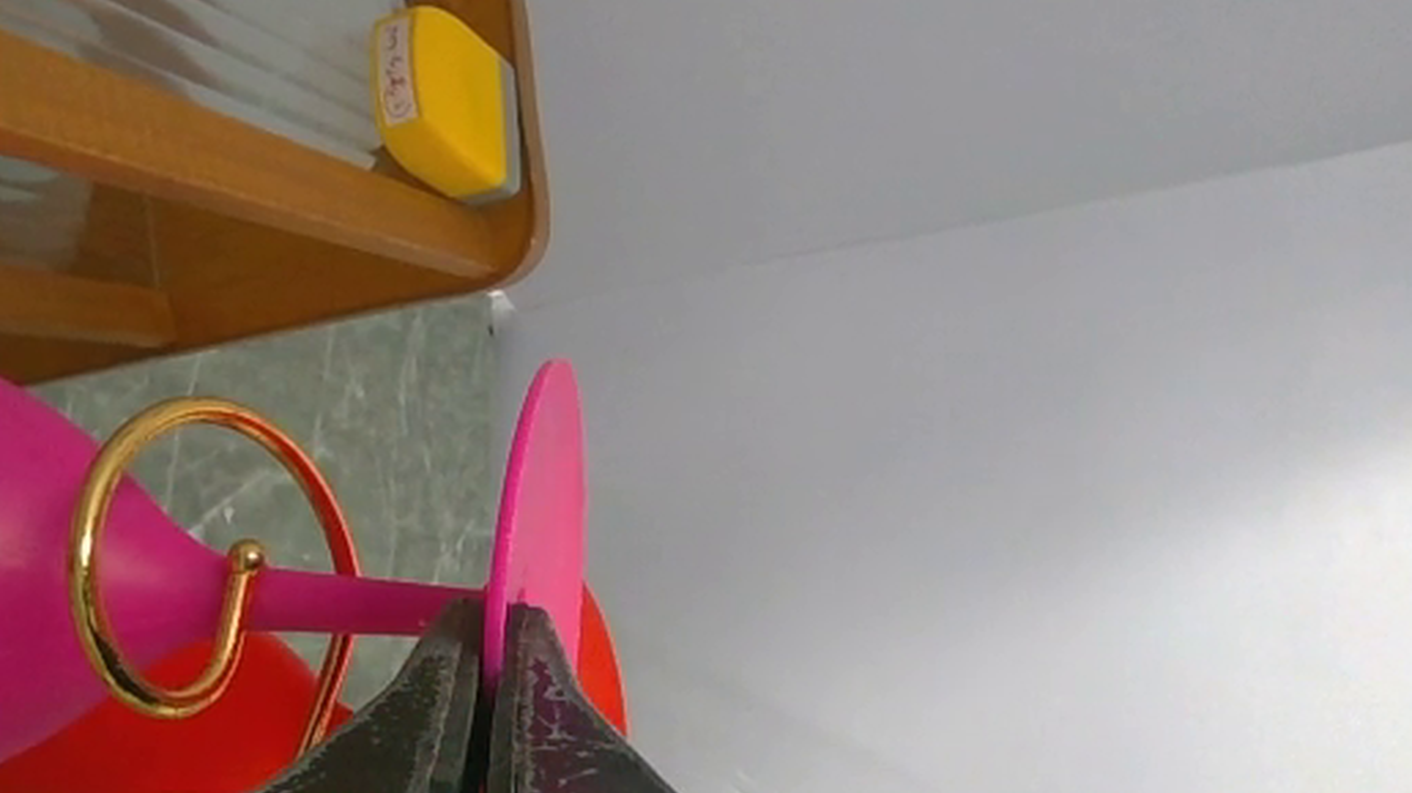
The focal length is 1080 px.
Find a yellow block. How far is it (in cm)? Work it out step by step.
Pixel: (444, 86)
Edge pixels: (446, 12), (446, 192)
Size in pixels = 192 - 12 = 180 px
Physical size ≈ 4.8 cm
Distance from the camera = focal length * physical size / size in pixels = 1080 * 4.8 / 180 = 28.8 cm
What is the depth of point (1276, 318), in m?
0.77
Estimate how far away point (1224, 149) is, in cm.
76.6
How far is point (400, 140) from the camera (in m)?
0.29
